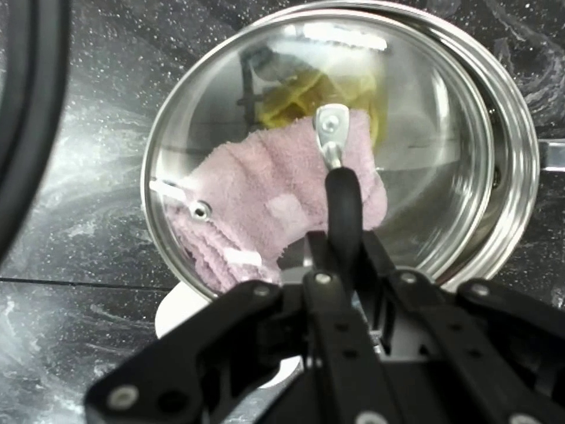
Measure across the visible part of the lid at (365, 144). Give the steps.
True size ~ 16.2 cm
Edge pixels: (144, 163), (490, 134)
Size in pixels = sqrt((490 - 144)**2 + (163 - 134)**2) = 347 px
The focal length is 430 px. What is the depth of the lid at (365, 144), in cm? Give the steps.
Distance from the camera = focal length * true size / size in pixels = 430 * 16.2 / 347 = 20.1 cm
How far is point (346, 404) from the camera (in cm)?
7.3
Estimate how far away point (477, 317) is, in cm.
11.5
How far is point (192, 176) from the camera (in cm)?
21.0
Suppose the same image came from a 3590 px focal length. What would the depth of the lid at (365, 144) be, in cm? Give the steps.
Distance from the camera = focal length * true size / size in pixels = 3590 * 16.2 / 347 = 167.6 cm
